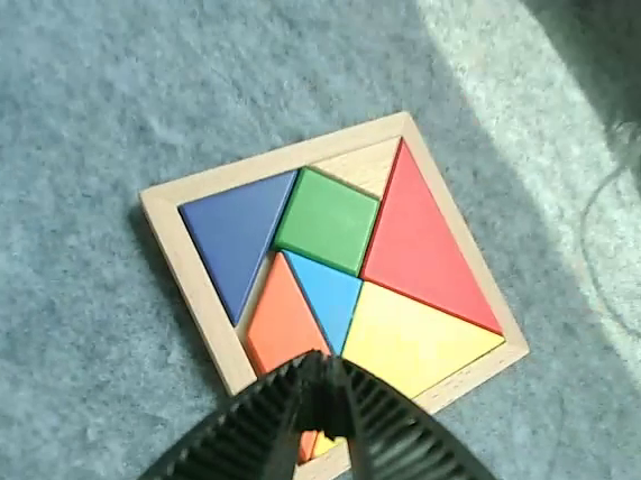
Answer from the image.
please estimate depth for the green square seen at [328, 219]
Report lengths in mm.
201 mm

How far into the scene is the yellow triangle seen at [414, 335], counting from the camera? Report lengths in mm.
202 mm

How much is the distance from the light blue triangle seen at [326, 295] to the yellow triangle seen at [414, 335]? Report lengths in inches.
1.6 in

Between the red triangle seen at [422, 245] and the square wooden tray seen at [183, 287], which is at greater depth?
The red triangle

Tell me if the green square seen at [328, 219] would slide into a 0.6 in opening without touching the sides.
No

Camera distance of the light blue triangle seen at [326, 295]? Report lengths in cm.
19.2 cm

